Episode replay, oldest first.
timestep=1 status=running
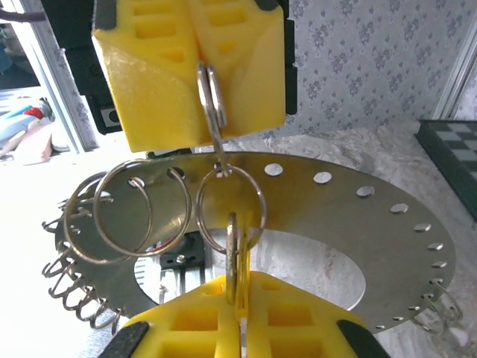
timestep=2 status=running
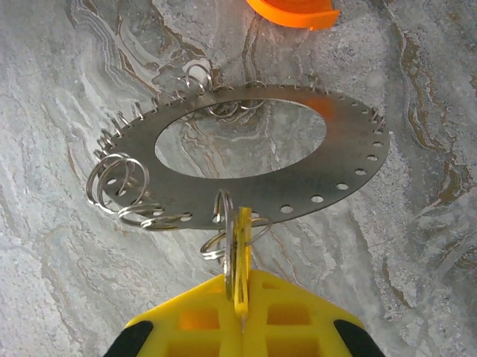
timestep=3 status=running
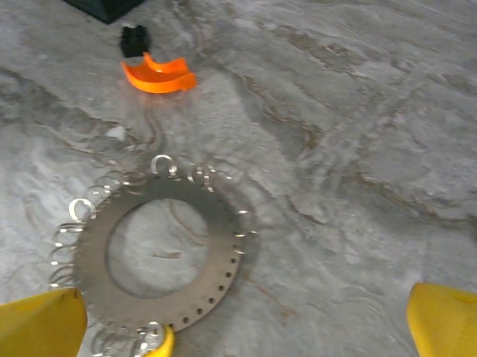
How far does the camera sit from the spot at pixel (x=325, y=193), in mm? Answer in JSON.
{"estimate_mm": 285}
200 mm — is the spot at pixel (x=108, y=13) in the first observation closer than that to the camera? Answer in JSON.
{"estimate": true}
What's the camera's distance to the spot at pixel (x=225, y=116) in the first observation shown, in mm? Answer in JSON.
{"estimate_mm": 61}
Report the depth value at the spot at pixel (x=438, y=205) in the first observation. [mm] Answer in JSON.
{"estimate_mm": 534}
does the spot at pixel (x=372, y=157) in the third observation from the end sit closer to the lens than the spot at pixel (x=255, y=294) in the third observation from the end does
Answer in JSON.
{"estimate": false}
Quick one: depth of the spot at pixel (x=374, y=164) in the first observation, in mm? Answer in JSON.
{"estimate_mm": 644}
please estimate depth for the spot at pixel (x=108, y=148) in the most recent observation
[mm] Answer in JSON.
{"estimate_mm": 328}
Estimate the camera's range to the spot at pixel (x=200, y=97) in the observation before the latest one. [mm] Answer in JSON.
{"estimate_mm": 206}
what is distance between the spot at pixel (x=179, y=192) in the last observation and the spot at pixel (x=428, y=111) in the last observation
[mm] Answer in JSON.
{"estimate_mm": 259}
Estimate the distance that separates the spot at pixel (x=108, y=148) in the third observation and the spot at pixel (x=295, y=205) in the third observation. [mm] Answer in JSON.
{"estimate_mm": 194}
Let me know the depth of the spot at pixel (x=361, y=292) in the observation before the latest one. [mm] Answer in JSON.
{"estimate_mm": 203}
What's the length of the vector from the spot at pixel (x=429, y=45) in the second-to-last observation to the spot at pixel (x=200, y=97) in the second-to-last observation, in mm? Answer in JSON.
{"estimate_mm": 169}
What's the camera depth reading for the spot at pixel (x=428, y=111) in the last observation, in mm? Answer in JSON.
{"estimate_mm": 323}
